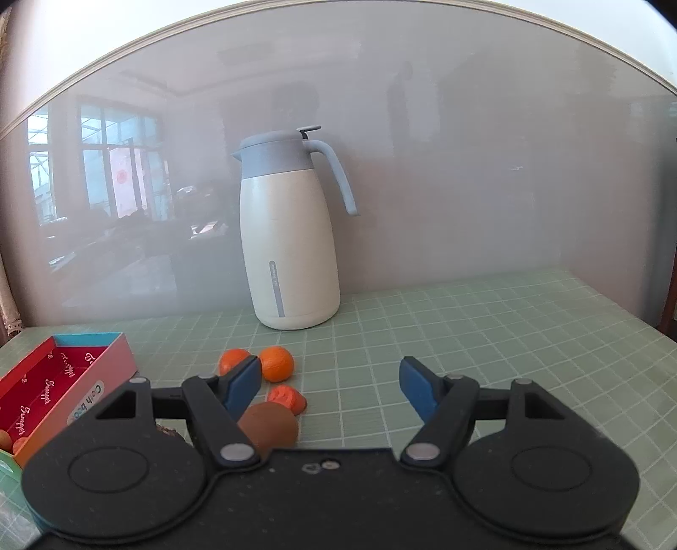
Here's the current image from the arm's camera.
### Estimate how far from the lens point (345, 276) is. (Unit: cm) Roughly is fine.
about 53 centimetres

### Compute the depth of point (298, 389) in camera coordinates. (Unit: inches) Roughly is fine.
about 12 inches

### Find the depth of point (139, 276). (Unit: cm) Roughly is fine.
about 52 centimetres

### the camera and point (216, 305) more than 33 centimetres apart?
yep

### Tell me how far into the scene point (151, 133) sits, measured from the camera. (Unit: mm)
about 440 millimetres

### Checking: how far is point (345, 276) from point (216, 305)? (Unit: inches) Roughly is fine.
about 9 inches

